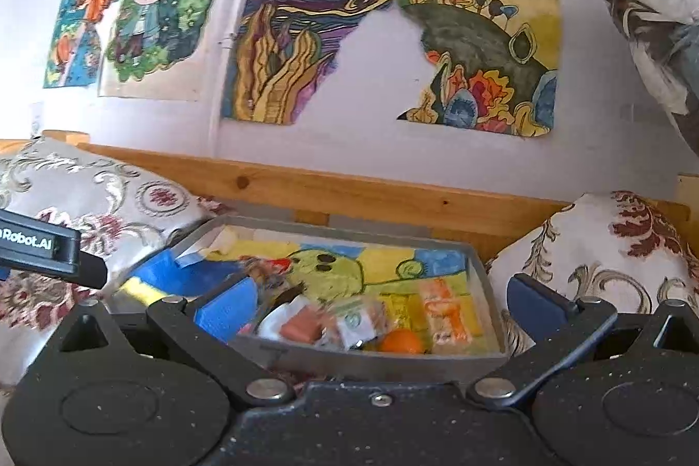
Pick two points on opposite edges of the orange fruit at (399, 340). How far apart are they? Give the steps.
Actual size ~ 3.2 cm
Edge pixels: (381, 340), (423, 342)
Apparent size = sqrt((423 - 381)**2 + (342 - 340)**2) = 42 px
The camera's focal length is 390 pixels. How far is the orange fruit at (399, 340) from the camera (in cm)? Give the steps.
Distance = focal length * actual size / apparent size = 390 * 3.2 / 42 = 29.7 cm
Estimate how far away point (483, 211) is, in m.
0.497
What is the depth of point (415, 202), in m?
0.506
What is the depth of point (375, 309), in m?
0.300
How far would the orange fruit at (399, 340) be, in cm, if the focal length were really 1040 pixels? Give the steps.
Distance = focal length * actual size / apparent size = 1040 * 3.2 / 42 = 79.2 cm
